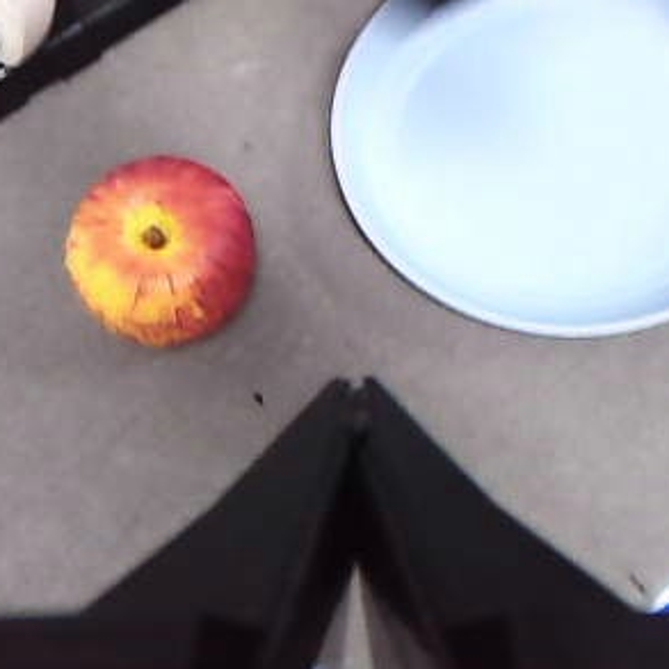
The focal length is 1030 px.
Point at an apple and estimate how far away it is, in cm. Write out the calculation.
Pixel: (160, 240)
Endpoints: (97, 183), (229, 316)
Size in the image = sqrt((229 - 97)^2 + (316 - 183)^2) = 187 px
True size ≈ 7.8 cm
Depth = focal length * true size / size in the image = 1030 * 7.8 / 187 = 43.0 cm
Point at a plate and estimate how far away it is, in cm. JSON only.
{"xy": [571, 149], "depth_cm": 45.2}
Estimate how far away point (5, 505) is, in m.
0.41
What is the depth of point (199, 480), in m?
0.41
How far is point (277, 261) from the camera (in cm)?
45.1
